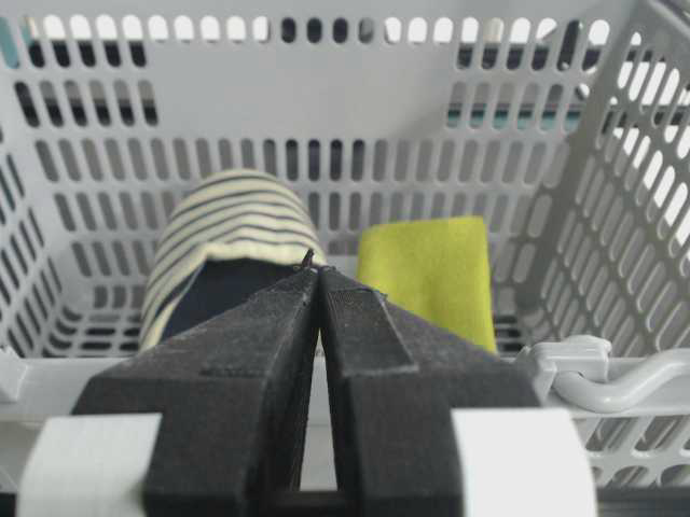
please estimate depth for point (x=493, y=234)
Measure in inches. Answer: 20.9 in
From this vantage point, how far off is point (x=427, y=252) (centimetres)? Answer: 43.9 cm
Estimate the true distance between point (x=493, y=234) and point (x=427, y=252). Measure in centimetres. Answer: 11.4 cm
